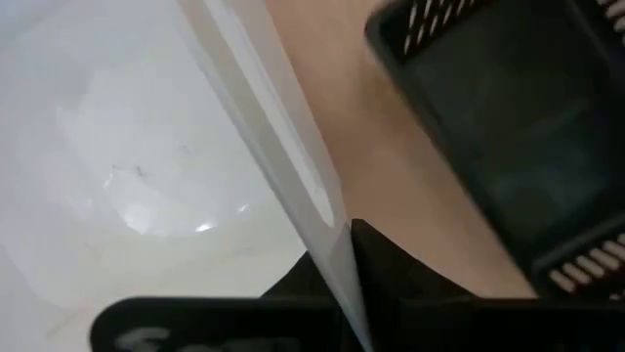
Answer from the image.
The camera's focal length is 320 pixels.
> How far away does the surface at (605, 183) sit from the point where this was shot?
approximately 151 millimeters
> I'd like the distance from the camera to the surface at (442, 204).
approximately 165 millimeters
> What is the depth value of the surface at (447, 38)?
approximately 151 millimeters
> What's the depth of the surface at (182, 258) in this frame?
approximately 157 millimeters
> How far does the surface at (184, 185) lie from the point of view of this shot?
approximately 149 millimeters
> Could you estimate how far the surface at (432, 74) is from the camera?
approximately 154 millimeters
